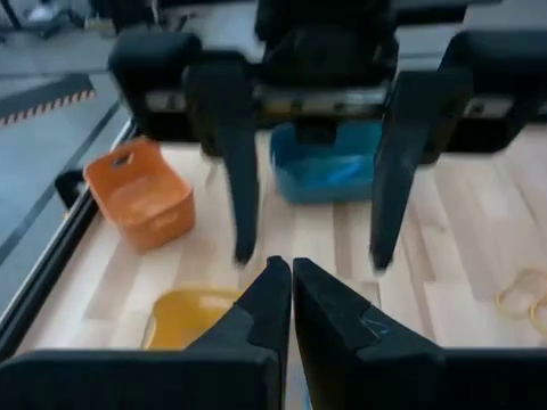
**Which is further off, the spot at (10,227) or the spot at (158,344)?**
The spot at (10,227)

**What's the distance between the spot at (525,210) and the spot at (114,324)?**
47.1 centimeters

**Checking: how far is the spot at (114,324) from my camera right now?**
36.8 centimeters

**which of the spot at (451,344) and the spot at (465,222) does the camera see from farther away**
The spot at (465,222)

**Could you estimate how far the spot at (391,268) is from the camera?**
39.1 centimeters

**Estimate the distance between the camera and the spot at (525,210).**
43.3 centimeters

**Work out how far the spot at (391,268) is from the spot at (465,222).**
11.2 centimeters

